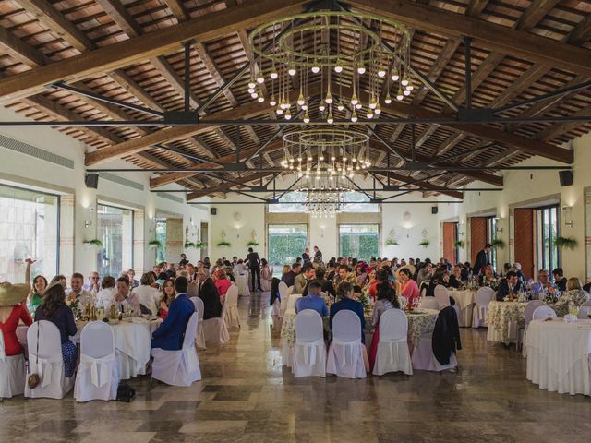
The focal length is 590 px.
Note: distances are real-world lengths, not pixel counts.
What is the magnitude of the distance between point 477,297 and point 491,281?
2.52 feet

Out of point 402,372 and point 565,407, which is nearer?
point 565,407

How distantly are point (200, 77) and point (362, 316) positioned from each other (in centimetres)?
592

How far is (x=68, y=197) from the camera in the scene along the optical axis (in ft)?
39.3

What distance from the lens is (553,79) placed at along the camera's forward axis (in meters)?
9.33

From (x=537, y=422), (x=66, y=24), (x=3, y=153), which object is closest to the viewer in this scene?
(x=537, y=422)

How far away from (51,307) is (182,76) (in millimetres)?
5299

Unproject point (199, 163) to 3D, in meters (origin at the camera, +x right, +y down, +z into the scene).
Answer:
(-2.89, -1.73, 17.53)

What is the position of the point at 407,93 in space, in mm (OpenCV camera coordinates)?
(1167, -1331, 6098)

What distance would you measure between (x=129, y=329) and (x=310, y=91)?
793 cm

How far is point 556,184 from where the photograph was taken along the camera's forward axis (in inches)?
505

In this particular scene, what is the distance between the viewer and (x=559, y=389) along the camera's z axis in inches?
240

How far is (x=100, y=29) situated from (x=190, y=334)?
401 cm

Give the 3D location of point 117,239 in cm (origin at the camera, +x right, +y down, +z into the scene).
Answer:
(-484, 49, 1596)

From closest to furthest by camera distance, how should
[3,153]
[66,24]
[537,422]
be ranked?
[537,422], [66,24], [3,153]

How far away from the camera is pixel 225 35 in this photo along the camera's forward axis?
8.49 meters

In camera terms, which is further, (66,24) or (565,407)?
(66,24)

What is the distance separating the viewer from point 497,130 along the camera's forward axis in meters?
12.2

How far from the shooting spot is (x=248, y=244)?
25.5m

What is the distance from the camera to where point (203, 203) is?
23.7 metres

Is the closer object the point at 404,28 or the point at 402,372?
the point at 404,28

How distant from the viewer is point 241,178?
22734 millimetres

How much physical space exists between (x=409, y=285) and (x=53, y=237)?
23.6ft
